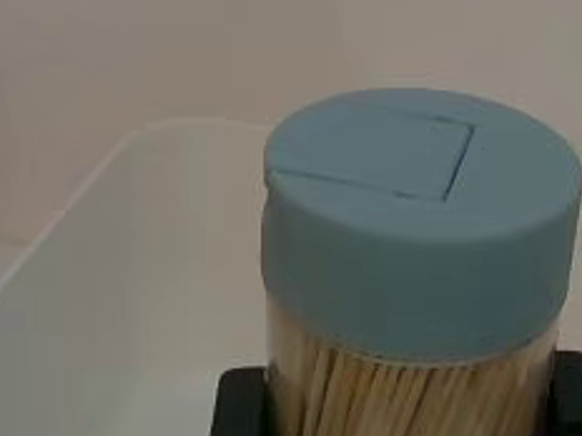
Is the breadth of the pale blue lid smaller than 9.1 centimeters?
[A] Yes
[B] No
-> A
